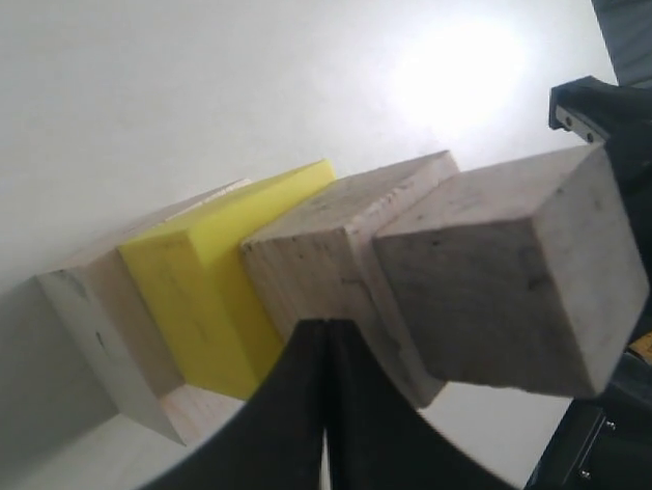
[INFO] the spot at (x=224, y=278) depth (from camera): 14.7 centimeters
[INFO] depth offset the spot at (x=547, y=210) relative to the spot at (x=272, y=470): 2.5 centimeters
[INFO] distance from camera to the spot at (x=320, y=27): 37.3 centimeters
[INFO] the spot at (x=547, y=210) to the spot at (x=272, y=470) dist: 6.1 centimeters
